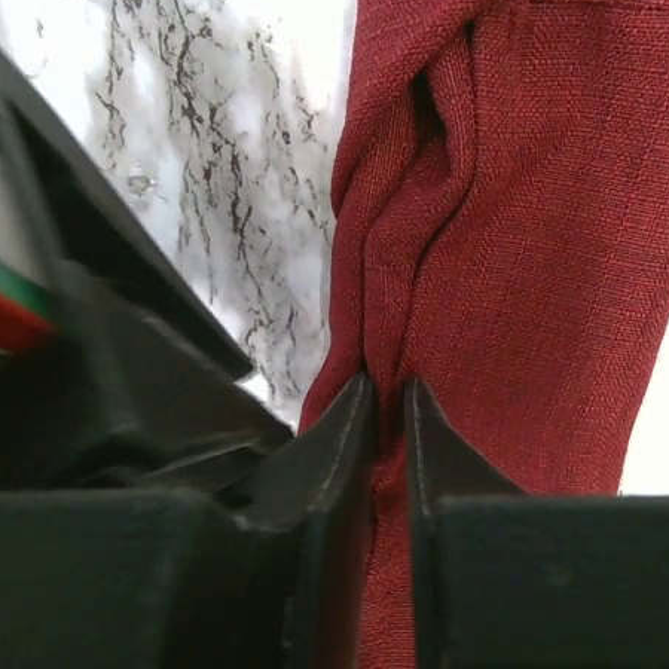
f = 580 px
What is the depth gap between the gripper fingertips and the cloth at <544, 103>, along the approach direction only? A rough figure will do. 3 cm
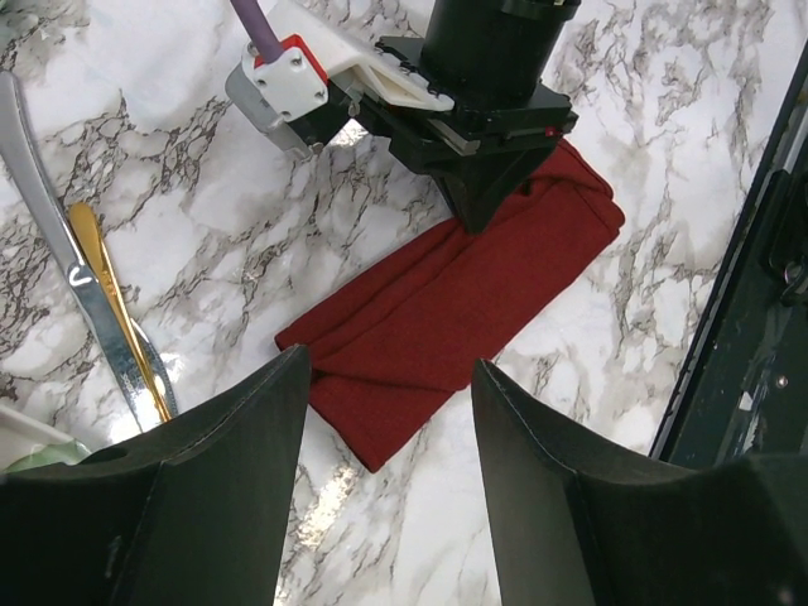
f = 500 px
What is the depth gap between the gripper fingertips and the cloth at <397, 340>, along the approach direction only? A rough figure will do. 9 cm
